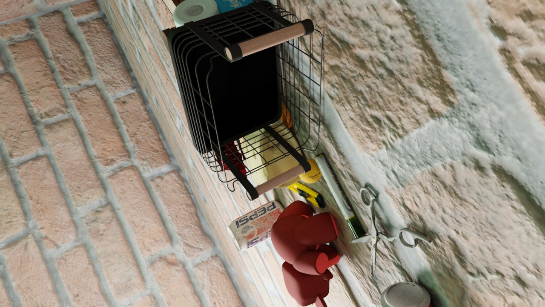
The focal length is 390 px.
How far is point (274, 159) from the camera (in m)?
0.69
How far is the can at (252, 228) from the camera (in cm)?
94.5
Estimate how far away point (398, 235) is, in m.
0.53
